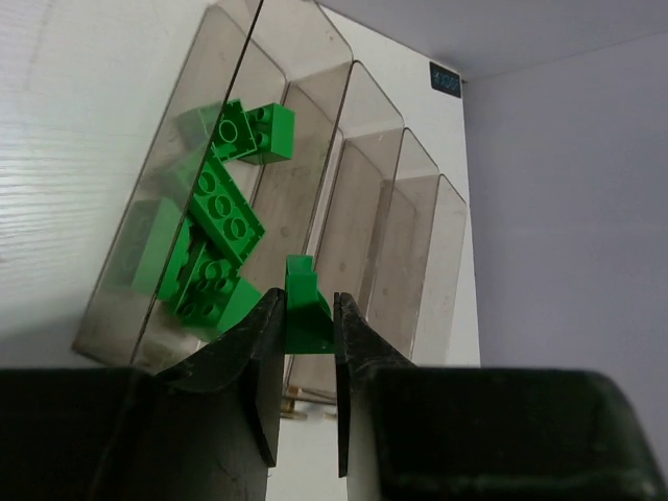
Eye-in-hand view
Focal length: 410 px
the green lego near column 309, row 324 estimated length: 3.4 cm
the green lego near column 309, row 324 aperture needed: 1.4 cm
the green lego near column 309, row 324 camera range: 14.2 cm
